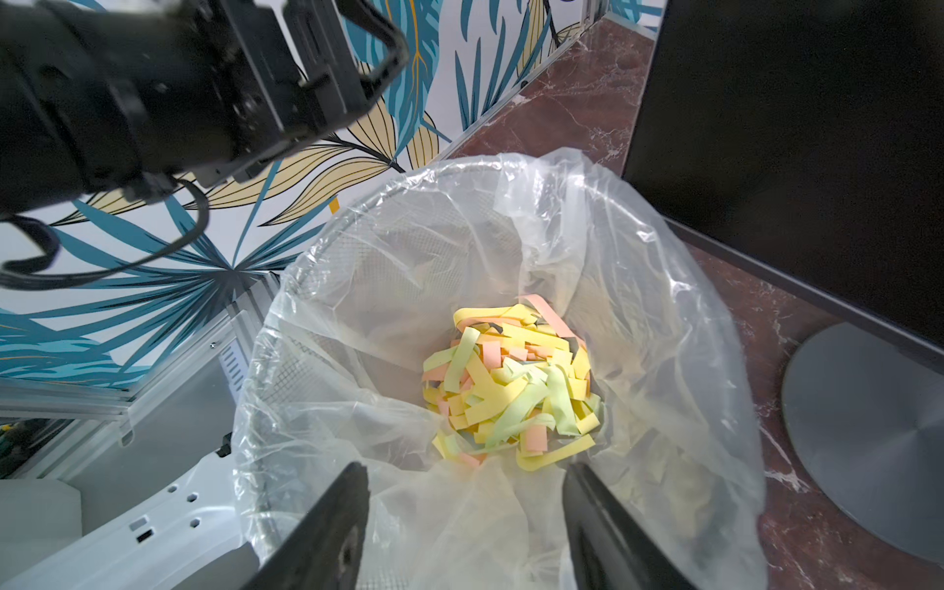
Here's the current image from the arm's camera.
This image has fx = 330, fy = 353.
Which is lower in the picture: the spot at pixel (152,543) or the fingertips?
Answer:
In the picture, the spot at pixel (152,543) appears lower than the fingertips.
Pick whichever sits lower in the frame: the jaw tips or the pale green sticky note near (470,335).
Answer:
In the frame, the jaw tips appear lower than the pale green sticky note near (470,335).
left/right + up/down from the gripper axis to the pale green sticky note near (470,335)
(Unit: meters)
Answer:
The alignment correction needed for the pale green sticky note near (470,335) in the gripper's own frame is 0.004 m right and 0.117 m down.
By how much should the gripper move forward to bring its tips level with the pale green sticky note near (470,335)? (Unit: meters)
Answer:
The pale green sticky note near (470,335): 0.244 m.
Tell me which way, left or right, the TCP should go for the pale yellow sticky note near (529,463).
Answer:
I'd say right.
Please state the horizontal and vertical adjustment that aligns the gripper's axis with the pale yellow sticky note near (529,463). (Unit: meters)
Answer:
The gripper should go 0.055 m right and 0.169 m down.
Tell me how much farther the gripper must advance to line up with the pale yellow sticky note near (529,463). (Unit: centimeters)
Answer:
Roughly 13.4 cm ahead of the tips.
